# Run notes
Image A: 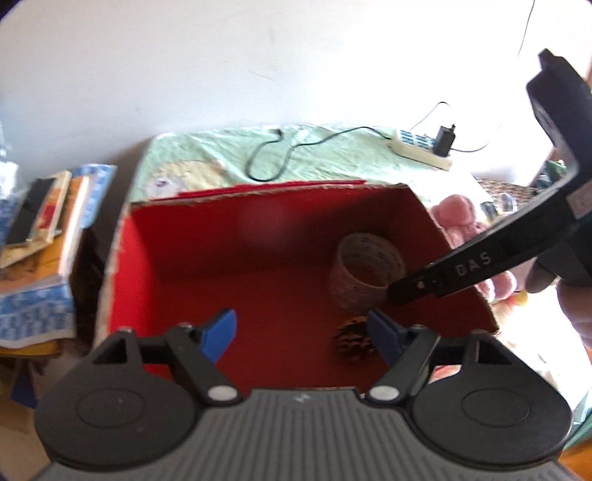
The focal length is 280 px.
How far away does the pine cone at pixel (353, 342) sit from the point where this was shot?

25.7 centimeters

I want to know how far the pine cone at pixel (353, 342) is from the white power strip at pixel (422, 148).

49.8 centimeters

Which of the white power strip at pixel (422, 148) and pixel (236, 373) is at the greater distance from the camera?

The white power strip at pixel (422, 148)

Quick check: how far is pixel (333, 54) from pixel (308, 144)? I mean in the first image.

23.2 centimeters

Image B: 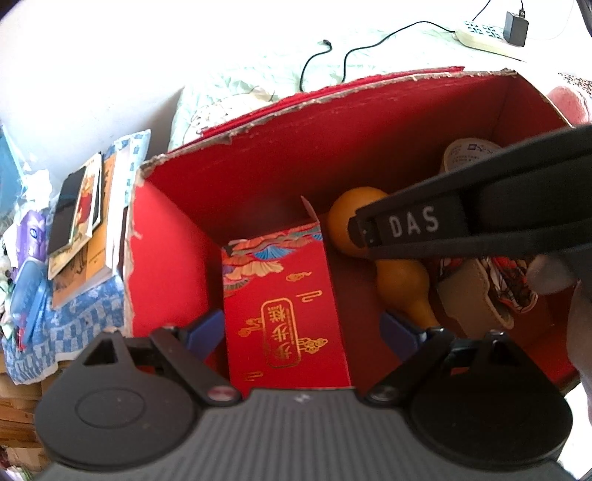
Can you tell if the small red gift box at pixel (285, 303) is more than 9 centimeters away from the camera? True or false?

True

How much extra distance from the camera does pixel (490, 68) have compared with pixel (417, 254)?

24.5 centimeters

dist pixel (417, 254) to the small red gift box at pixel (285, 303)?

12.4 centimeters

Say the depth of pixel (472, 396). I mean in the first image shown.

5.1 centimeters

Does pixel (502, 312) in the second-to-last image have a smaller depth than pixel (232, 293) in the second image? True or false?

False

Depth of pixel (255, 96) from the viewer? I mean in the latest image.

36.4 centimeters

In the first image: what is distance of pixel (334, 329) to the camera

28.4 centimeters

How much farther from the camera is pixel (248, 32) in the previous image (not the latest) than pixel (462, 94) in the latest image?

28.2 centimeters

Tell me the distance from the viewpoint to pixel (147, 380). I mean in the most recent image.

5.7 centimeters

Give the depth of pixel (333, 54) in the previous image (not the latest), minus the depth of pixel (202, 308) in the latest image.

32.7 centimeters

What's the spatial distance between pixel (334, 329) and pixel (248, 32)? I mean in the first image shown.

57.2 centimeters

